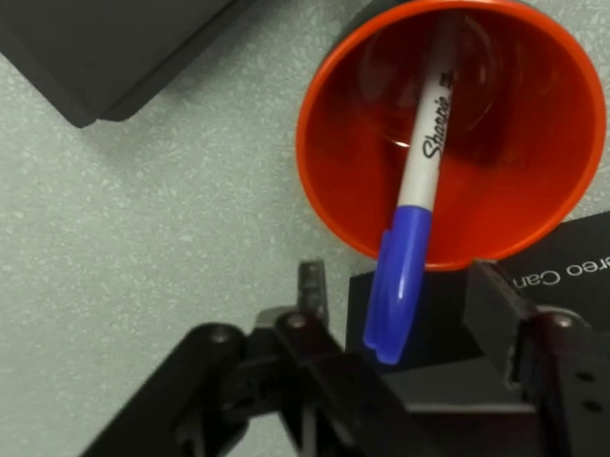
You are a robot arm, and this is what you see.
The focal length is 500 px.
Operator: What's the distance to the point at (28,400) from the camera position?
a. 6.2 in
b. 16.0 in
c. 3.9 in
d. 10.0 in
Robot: b
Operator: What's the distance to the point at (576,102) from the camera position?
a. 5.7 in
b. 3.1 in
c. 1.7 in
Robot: a
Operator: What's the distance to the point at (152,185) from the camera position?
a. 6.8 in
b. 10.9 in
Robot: b
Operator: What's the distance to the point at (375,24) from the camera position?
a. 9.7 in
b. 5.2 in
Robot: b
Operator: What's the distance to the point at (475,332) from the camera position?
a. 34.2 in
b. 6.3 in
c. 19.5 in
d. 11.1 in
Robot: b
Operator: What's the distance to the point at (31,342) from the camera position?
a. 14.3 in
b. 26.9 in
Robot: a
